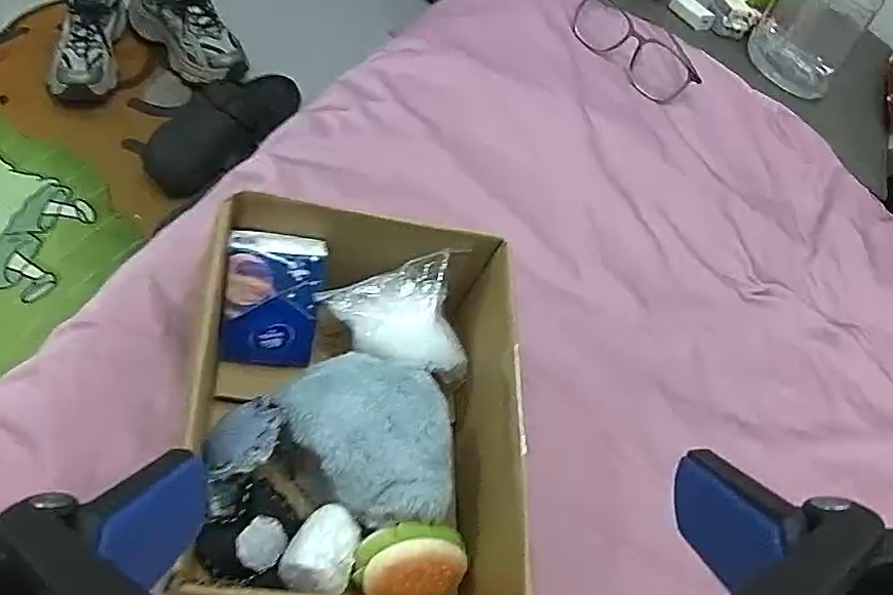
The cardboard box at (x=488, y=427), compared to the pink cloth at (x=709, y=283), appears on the left side in the image.
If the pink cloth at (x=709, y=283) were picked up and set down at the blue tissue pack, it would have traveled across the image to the left.
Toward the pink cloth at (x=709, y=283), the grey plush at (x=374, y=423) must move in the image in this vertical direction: up.
